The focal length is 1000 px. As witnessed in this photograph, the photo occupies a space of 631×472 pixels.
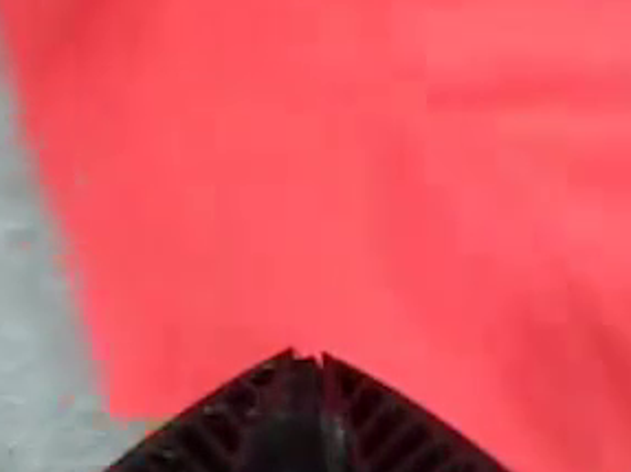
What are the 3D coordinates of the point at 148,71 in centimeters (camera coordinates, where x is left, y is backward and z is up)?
(3.0, -18.5, 3.0)

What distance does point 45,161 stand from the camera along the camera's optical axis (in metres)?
0.20

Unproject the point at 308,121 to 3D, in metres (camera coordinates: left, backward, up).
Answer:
(0.001, -0.185, 0.021)

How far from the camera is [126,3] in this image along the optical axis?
0.18 meters

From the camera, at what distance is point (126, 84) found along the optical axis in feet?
0.61

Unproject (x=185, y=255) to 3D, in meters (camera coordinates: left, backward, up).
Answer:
(0.026, -0.203, -0.004)

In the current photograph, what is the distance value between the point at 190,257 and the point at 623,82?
0.09 metres

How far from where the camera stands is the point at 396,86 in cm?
17.9

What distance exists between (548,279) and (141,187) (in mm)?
82

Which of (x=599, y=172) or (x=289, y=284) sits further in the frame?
(x=289, y=284)

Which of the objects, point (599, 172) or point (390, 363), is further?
point (390, 363)

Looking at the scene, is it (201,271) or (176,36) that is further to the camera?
(201,271)

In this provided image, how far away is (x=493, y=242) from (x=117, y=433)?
9.8 centimetres

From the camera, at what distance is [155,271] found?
0.675 ft

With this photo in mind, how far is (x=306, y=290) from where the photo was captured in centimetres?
20.3

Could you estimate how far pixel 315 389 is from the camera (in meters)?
0.13

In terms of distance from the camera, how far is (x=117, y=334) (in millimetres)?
215

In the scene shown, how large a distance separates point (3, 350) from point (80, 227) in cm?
3.8

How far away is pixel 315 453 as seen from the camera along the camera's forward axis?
12.5 centimetres

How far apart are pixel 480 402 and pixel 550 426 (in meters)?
0.02

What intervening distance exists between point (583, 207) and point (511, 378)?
42 millimetres
